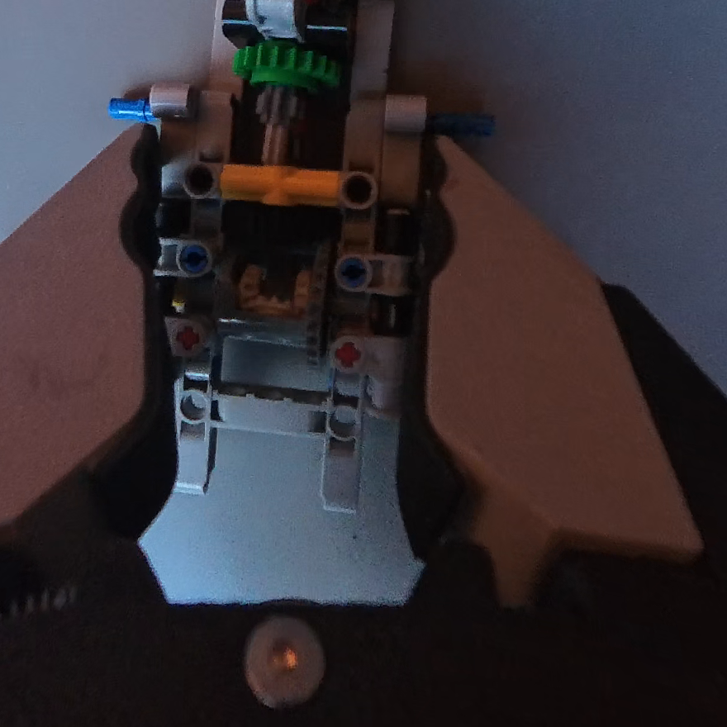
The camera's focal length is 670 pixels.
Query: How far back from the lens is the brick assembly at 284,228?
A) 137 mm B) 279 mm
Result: A
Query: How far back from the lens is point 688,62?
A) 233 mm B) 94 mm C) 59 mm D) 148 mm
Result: D
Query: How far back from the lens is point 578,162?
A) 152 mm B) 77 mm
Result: A
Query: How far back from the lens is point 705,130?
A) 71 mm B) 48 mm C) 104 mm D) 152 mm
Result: D
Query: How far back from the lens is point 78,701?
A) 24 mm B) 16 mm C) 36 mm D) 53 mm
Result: D
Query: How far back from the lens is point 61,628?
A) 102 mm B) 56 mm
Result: B
